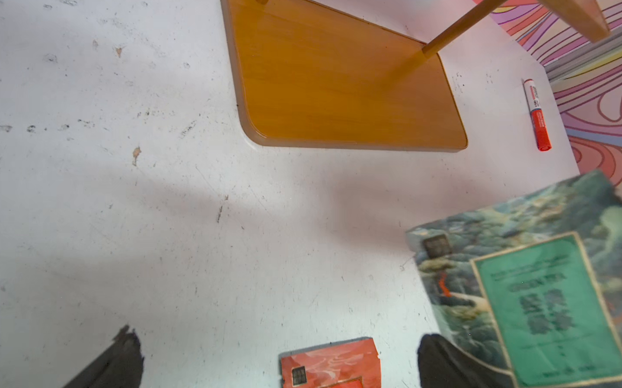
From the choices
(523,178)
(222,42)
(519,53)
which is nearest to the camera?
(222,42)

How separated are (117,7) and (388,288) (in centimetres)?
26.7

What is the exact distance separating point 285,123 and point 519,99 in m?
0.54

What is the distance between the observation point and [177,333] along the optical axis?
0.14 m

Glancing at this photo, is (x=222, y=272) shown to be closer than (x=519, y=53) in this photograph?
Yes

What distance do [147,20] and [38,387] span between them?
193mm

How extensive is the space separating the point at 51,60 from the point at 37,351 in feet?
0.44

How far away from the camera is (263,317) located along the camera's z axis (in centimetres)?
17.2

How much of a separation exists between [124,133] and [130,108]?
0.01m

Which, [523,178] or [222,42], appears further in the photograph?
[523,178]

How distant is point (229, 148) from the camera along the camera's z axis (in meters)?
0.19

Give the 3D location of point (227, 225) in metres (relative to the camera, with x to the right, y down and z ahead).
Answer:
(-0.052, 0.018, 0.173)

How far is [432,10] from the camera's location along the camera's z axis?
1.476 feet

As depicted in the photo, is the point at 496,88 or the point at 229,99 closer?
the point at 229,99

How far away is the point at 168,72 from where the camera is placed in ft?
0.57

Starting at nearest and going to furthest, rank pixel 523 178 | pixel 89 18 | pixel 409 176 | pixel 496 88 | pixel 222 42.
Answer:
1. pixel 89 18
2. pixel 222 42
3. pixel 409 176
4. pixel 523 178
5. pixel 496 88

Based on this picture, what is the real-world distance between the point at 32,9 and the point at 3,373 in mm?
167

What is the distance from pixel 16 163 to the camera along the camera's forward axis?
119 mm

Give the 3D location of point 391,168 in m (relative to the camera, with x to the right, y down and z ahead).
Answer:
(0.075, -0.023, 0.285)

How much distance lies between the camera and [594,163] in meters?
0.69

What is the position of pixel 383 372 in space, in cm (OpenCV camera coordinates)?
(5.0, 12.0, 21.7)

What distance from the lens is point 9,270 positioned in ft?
0.36

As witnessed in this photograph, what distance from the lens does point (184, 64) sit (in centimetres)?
18.4
